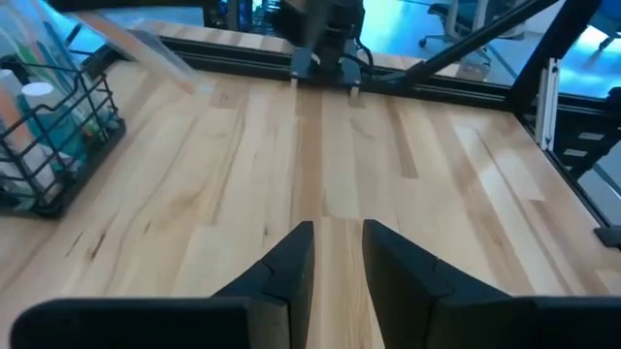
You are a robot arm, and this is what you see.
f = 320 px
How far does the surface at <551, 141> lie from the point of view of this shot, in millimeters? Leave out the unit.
514
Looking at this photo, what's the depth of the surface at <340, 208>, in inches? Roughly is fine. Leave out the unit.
14
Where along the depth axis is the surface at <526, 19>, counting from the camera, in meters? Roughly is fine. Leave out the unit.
0.47
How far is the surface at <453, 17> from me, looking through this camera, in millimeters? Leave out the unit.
2056
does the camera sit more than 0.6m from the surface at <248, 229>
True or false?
false
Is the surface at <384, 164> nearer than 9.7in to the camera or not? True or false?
false
